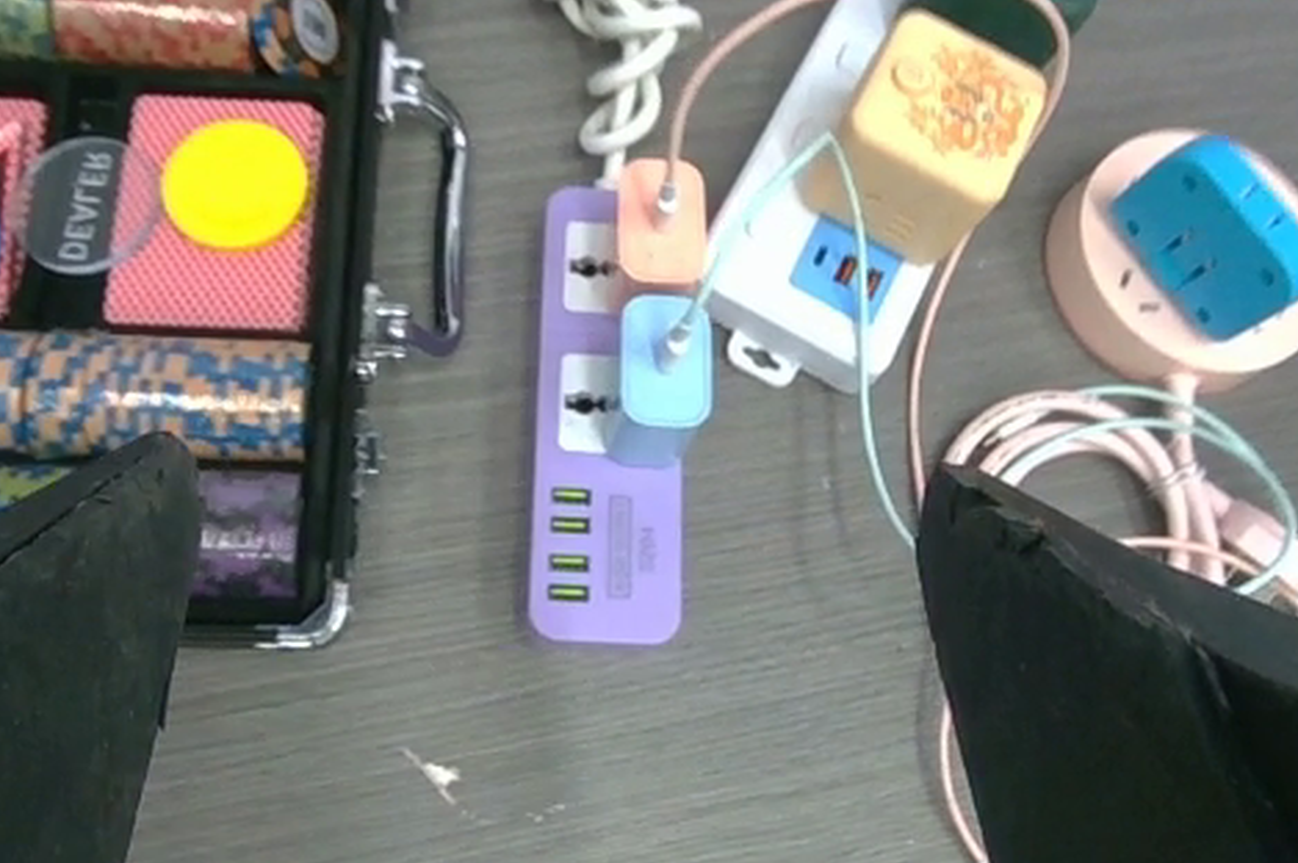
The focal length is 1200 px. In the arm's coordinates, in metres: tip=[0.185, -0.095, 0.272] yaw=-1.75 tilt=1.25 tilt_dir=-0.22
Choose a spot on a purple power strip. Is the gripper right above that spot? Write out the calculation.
Purple power strip: pixel (607, 513)
Going straight down, the gripper lands at: (481, 689)
Gap right in the image ~ 0.038 m
Gap up in the image ~ 0.054 m
Image right, in the arm's axes = (cos(yaw), sin(yaw)) = (cos(-1.75), sin(-1.75)) = (-0.178, -0.984)
Image up, in the arm's axes = (-sin(yaw), cos(yaw)) = (0.984, -0.178)
Move = gap right * image right + gap up * image up = 0.038 * (-0.178, -0.984) + 0.054 * (0.984, -0.178) = (0.046, -0.047) m
New position = tip + move = (0.185, -0.095) + (0.046, -0.047) = (0.231, -0.142) m
Length of the move = sqrt(0.046**2 + (-0.047)**2) = 0.066 m
Lined up (within 0.02 m)? 0.066 >= 0.02, so no
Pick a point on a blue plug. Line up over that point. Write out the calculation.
Blue plug: pixel (1235, 258)
Going straight down, the gripper lands at: (481, 689)
Gap right in the image ~ 0.247 m
Gap up in the image ~ 0.136 m
Image right, in the arm's axes = (cos(yaw), sin(yaw)) = (cos(-1.75), sin(-1.75)) = (-0.178, -0.984)
Image up, in the arm's axes = (-sin(yaw), cos(yaw)) = (0.984, -0.178)
Move = gap right * image right + gap up * image up = 0.247 * (-0.178, -0.984) + 0.136 * (0.984, -0.178) = (0.090, -0.267) m
New position = tip + move = (0.185, -0.095) + (0.090, -0.267) = (0.275, -0.362) m
Length of the move = sqrt(0.090**2 + (-0.267)**2) = 0.282 m
Lined up to begin with (within 0.02 m)? 0.282 >= 0.02, so no
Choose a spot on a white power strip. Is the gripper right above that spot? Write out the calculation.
White power strip: pixel (787, 266)
Going straight down, the gripper lands at: (481, 689)
Gap right in the image ~ 0.102 m
Gap up in the image ~ 0.143 m
Image right, in the arm's axes = (cos(yaw), sin(yaw)) = (cos(-1.75), sin(-1.75)) = (-0.178, -0.984)
Image up, in the arm's axes = (-sin(yaw), cos(yaw)) = (0.984, -0.178)
Move = gap right * image right + gap up * image up = 0.102 * (-0.178, -0.984) + 0.143 * (0.984, -0.178) = (0.123, -0.126) m
New position = tip + move = (0.185, -0.095) + (0.123, -0.126) = (0.308, -0.221) m
Length of the move = sqrt(0.123**2 + (-0.126)**2) = 0.176 m
Lined up (within 0.02 m)? 0.176 >= 0.02, so no
